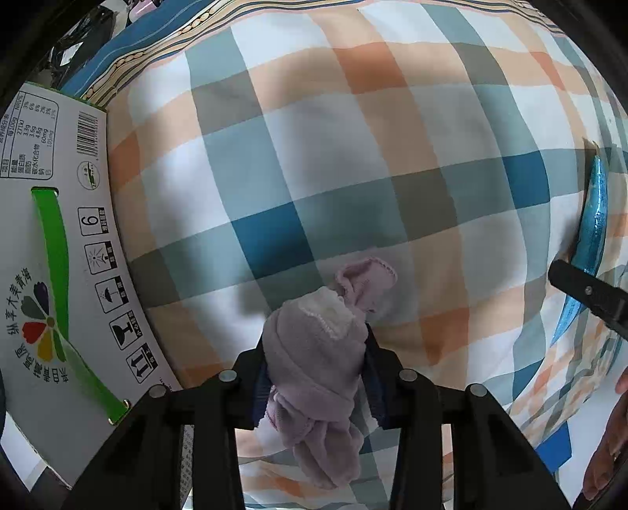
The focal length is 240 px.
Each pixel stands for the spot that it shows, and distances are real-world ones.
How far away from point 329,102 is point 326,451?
0.149m

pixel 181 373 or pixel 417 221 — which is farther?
pixel 181 373

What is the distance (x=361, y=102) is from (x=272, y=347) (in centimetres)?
10.6

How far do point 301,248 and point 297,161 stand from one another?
0.116 feet

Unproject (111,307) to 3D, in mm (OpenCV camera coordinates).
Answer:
(-99, 20, 84)

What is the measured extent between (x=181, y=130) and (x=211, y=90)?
2.3 cm

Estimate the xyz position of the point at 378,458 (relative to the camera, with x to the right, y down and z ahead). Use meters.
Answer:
(0.043, 0.132, 0.122)

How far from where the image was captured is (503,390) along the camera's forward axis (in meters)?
0.113

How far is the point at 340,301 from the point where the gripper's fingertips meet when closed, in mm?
48

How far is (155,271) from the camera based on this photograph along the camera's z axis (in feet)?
0.329

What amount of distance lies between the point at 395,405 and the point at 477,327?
7.1 centimetres

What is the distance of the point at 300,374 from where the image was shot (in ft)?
0.273

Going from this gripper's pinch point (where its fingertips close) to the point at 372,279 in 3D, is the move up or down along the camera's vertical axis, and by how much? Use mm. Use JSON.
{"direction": "up", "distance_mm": 29}

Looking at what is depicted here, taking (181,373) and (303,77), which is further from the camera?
(181,373)

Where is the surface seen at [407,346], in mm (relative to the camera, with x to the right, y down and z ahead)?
(44, 38, 105)

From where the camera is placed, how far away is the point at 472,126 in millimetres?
82

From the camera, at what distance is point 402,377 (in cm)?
7.4

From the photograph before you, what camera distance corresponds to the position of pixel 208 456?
0.138 ft

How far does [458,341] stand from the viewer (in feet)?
0.343

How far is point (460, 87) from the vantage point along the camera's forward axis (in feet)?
0.252

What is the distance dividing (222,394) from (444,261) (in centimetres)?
10.3

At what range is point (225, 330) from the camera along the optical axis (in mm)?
106

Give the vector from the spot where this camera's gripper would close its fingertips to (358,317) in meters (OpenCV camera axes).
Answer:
(0.016, -0.015, -0.040)

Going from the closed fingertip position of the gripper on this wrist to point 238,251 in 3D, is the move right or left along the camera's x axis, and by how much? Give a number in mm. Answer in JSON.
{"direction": "left", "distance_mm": 33}

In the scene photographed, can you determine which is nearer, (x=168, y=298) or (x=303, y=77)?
(x=303, y=77)
